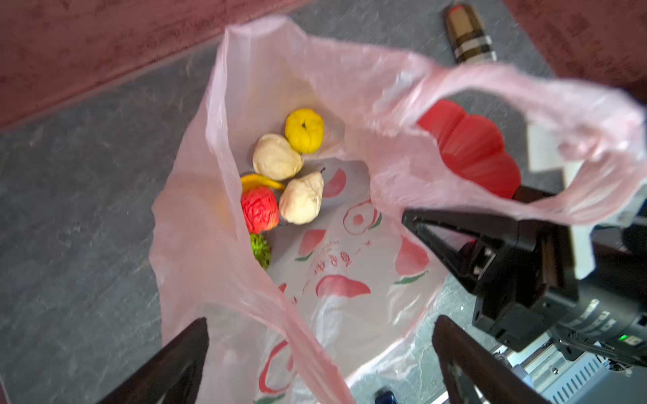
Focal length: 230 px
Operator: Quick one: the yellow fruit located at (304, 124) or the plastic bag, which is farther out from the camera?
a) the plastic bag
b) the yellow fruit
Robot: b) the yellow fruit
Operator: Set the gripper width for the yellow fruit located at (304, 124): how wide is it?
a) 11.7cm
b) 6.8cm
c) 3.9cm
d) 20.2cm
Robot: b) 6.8cm
